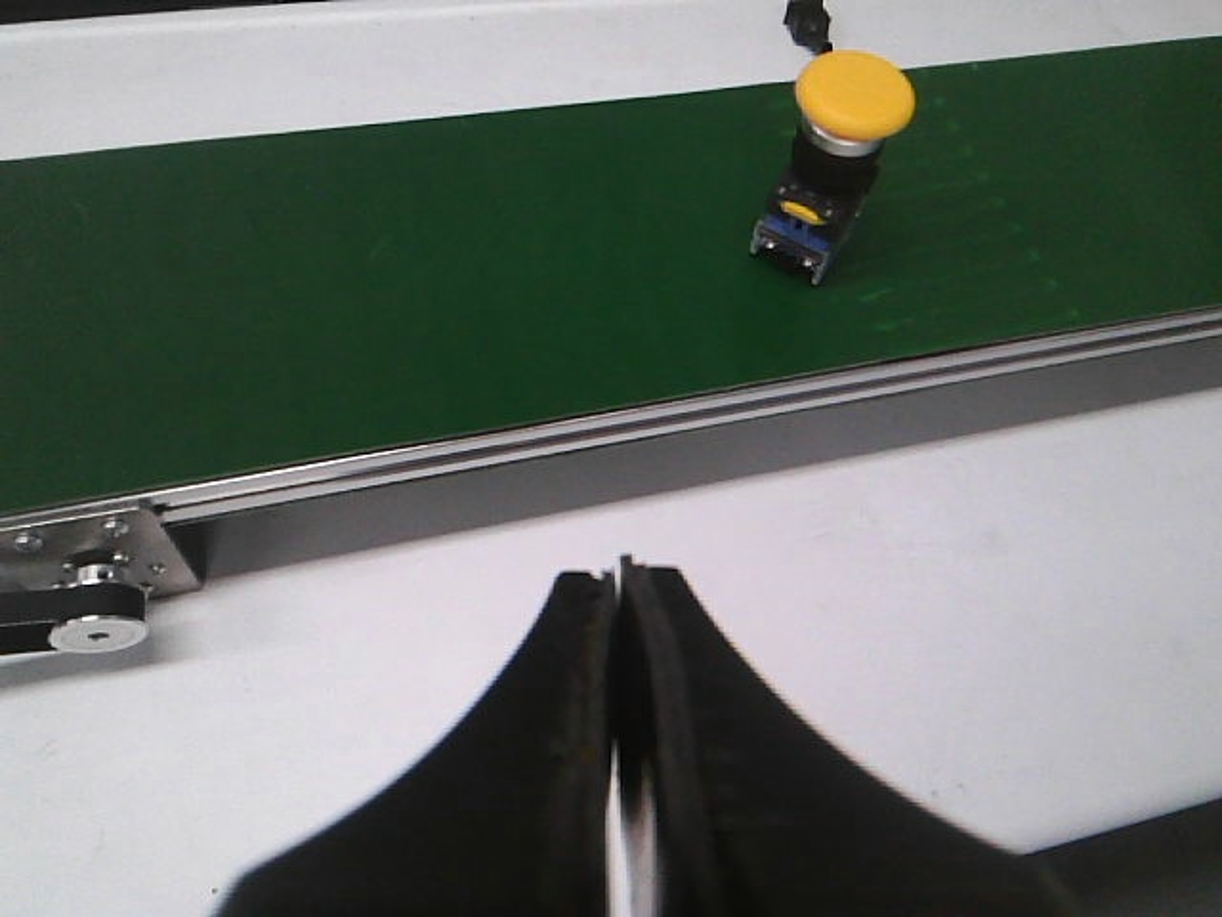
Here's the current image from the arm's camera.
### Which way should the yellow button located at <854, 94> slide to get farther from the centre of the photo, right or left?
right

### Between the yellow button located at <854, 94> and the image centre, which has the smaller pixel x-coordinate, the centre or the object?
the centre

